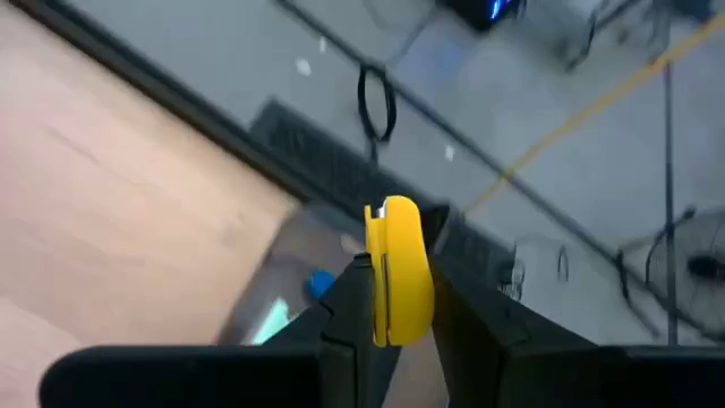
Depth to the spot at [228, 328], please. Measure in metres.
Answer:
0.259 m
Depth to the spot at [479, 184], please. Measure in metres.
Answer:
1.511 m
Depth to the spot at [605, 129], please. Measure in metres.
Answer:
2.157 m
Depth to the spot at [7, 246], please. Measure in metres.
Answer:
0.223 m
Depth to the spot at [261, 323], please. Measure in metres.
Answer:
0.258 m
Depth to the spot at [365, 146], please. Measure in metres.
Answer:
1.343 m
